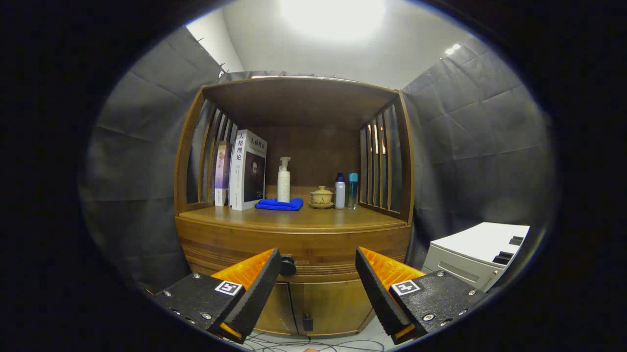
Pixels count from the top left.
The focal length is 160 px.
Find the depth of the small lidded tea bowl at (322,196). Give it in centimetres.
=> The small lidded tea bowl at (322,196) sits about 52.7 centimetres away.
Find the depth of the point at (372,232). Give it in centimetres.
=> The point at (372,232) sits about 29.7 centimetres away.
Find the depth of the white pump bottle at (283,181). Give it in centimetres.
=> The white pump bottle at (283,181) sits about 53.8 centimetres away.
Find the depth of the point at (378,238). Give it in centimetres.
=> The point at (378,238) sits about 29.8 centimetres away.
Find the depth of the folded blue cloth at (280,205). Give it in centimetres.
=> The folded blue cloth at (280,205) sits about 48.1 centimetres away.
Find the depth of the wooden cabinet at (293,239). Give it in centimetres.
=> The wooden cabinet at (293,239) sits about 27.9 centimetres away.
